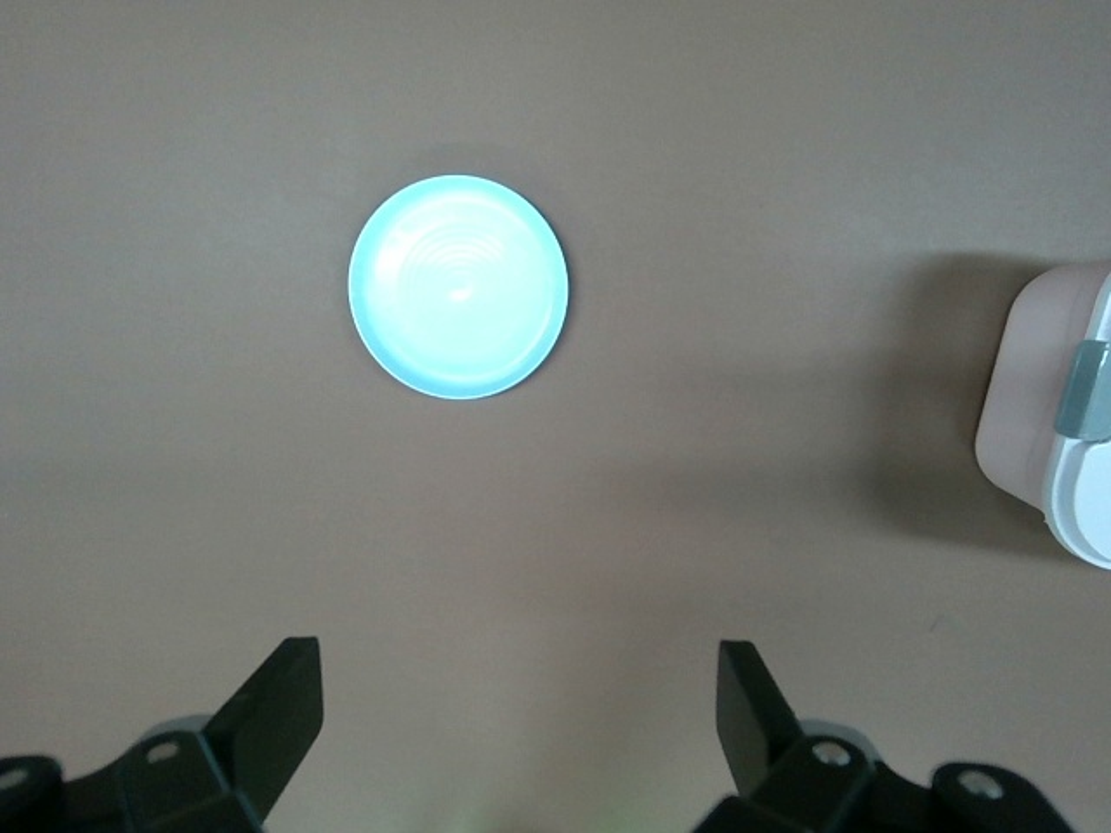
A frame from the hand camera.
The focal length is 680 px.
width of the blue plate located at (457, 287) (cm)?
18.2 cm
